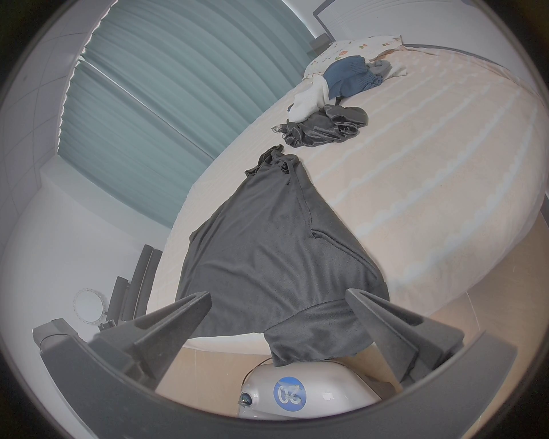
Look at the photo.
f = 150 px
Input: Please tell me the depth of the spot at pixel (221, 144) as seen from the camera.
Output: About 1531 millimetres
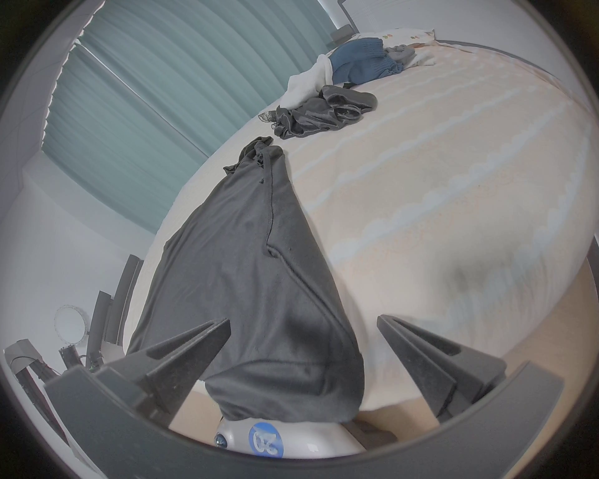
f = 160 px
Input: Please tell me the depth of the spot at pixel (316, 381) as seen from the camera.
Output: About 78 millimetres
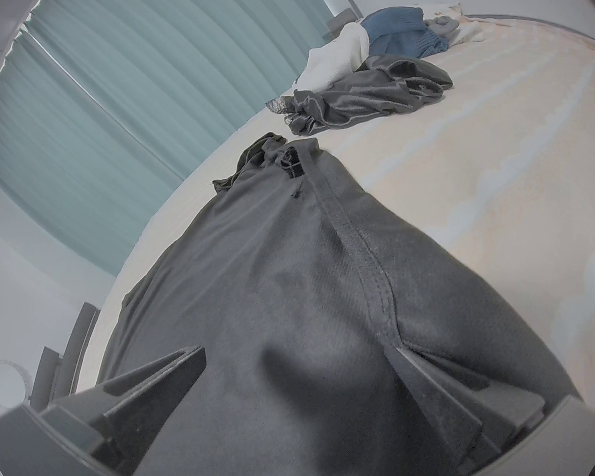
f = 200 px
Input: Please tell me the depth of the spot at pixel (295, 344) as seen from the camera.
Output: About 97 millimetres
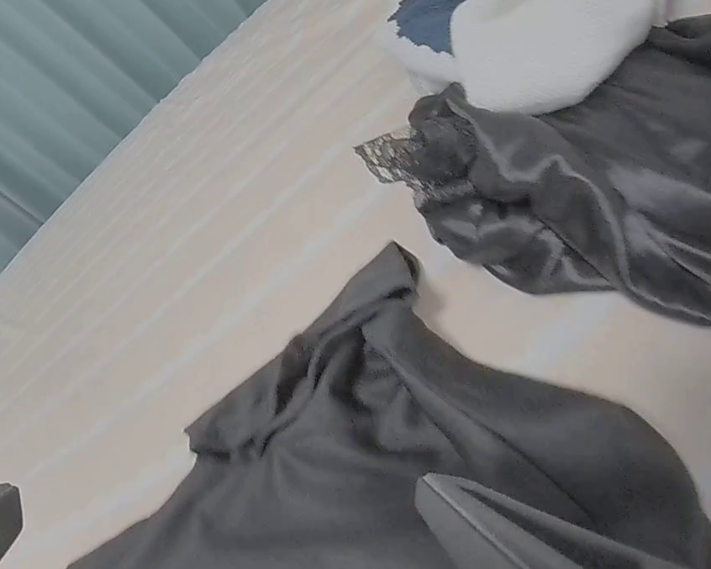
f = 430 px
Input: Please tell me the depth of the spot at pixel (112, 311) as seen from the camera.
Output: About 401 millimetres
